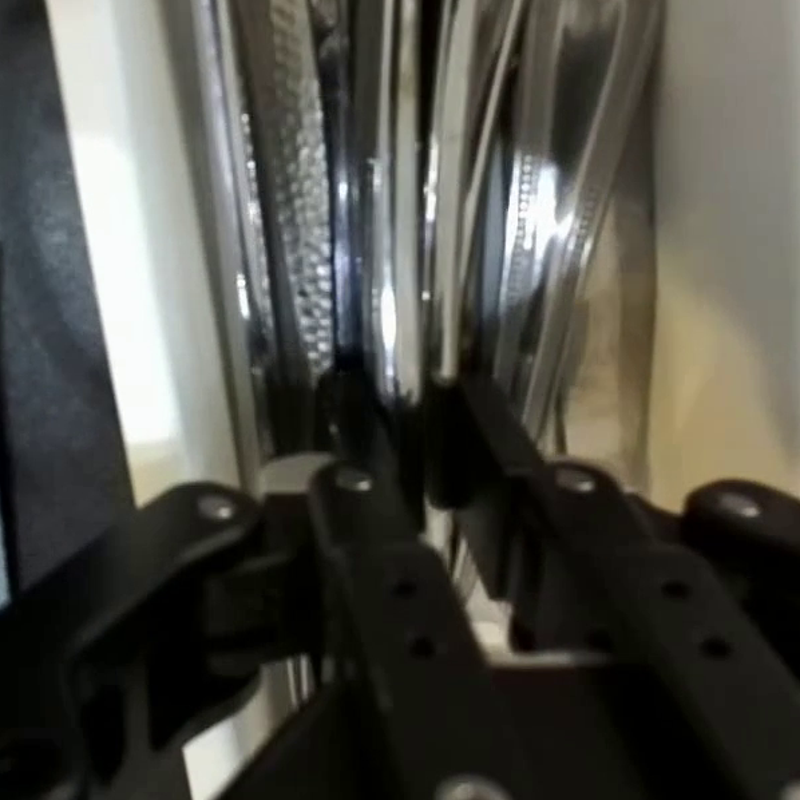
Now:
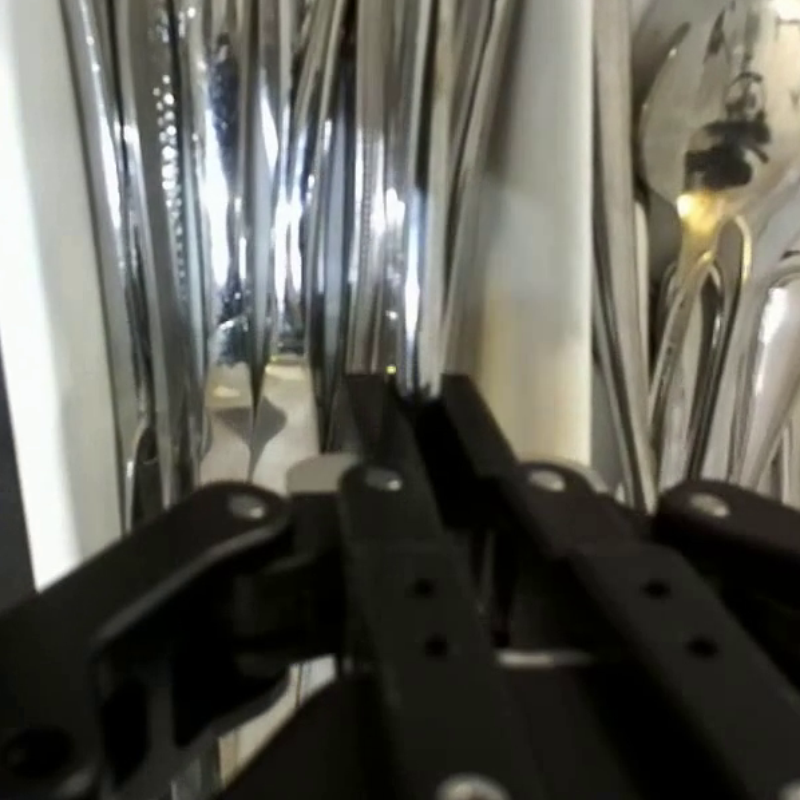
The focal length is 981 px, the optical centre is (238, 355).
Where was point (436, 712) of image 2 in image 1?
on the gripper
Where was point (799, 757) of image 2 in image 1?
on the gripper
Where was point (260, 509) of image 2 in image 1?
on the gripper
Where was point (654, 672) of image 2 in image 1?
on the gripper
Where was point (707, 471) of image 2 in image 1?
out of view
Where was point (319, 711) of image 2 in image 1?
on the gripper
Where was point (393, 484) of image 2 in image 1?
on the gripper
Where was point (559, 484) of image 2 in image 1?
on the gripper
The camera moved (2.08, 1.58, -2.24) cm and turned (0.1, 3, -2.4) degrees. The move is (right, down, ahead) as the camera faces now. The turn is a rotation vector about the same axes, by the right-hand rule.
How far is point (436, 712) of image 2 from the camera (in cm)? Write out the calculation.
Match in image 1: it moves with the camera, so can't triangulate
Depth ≈ 7.9 cm
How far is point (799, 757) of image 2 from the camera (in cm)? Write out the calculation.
Match in image 1: it moves with the camera, so can't triangulate
Depth ≈ 7.3 cm
